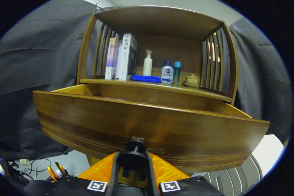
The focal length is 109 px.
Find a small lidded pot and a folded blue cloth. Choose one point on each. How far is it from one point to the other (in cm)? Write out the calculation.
Small lidded pot: pixel (192, 80), depth ≈ 47.3 cm
Folded blue cloth: pixel (146, 78), depth ≈ 46.5 cm
Offset in the image plane ≈ 23.5 cm
Depth offset = 47.3 − 46.5 = 0.8 cm
Straight-line distance = √(offset in the image plane² + depth offset²) = √(23.5² + 0.8²) = 23.5 cm
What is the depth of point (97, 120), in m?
0.15
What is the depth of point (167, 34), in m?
0.48
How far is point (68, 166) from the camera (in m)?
0.71
